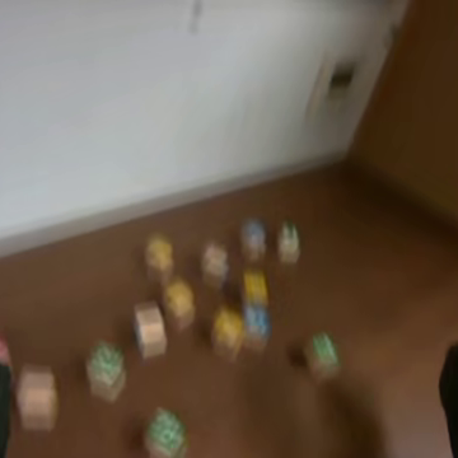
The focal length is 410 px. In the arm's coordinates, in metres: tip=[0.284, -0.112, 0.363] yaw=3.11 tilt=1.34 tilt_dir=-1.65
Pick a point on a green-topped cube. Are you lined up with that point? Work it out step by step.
Green-topped cube: pixel (167, 431)
Spot straight below the gripper: below the picture
Gap right in the picture ≈ 0.028 m
Gap up in the picture ≈ 0.152 m
Picture right, in the arm's axes = (cos(yaw), sin(yaw)) = (cos(3.11), sin(3.11)) = (-1.000, 0.032)
Picture up, in the arm's axes = (-sin(yaw), cos(yaw)) = (-0.032, -1.000)
Move = gap right * picture right + gap up * picture up = 0.028 * (-1.000, 0.032) + 0.152 * (-0.032, -1.000) = (-0.033, -0.151) m
Goal = tip + move = (0.284, -0.112) + (-0.033, -0.151) = (0.251, -0.263) m
Length of the move = sqrt((-0.033)^2 + (-0.151)^2) = 0.155 m
Lined up (within 0.02 m)? 0.155 >= 0.02, so no
